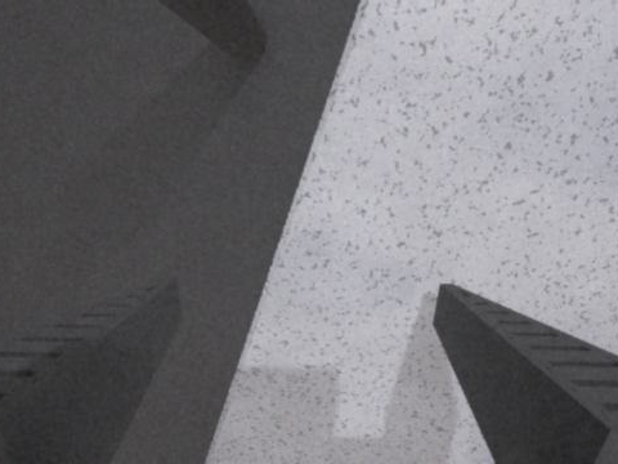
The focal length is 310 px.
Question: Find the distance between the point at <334, 347> and the camera. Use centimetres. Return JSON.
Answer: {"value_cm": 13.2}

Question: For the point at <4, 280> and the point at <125, 143>, which is farther from the camera? Return JSON.
Answer: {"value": "point at <4, 280>"}

Question: What's the range from the camera to the point at <209, 102>? Use centimetres. Return JSON.
Answer: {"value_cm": 71.8}

Question: Find the depth of the point at <124, 128>. Use centimetres. Return JSON.
Answer: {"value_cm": 74.2}

Question: How far back from the lens is the point at <225, 97>? Use centimetres. Return JSON.
Answer: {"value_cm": 71.4}

Question: Could you estimate how far the point at <327, 88> is from the camera? Use centimetres. Return JSON.
Answer: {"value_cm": 70.1}

